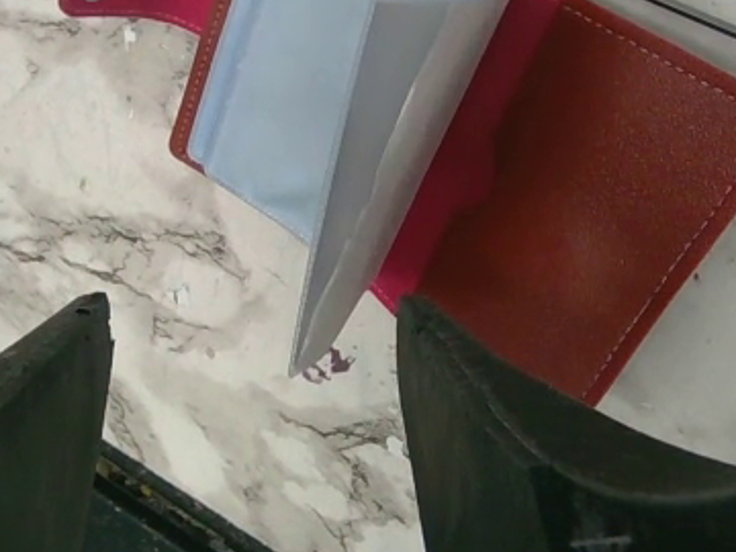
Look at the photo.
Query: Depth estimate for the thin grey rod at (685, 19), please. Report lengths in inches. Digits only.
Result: 7.6
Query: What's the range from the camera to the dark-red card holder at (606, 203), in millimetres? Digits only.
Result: 207
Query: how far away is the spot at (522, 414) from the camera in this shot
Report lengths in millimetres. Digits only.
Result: 92
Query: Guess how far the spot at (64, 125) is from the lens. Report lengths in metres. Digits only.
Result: 0.293
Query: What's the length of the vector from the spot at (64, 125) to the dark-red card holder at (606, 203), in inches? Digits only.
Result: 7.8
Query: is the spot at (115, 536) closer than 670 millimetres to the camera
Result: yes
